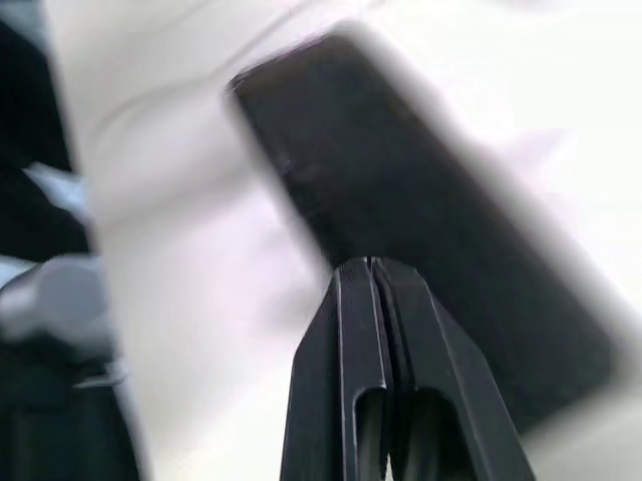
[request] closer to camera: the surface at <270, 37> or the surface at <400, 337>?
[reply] the surface at <400, 337>
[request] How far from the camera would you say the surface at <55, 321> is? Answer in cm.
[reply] 33.3 centimeters
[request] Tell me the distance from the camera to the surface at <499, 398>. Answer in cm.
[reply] 5.8 centimeters
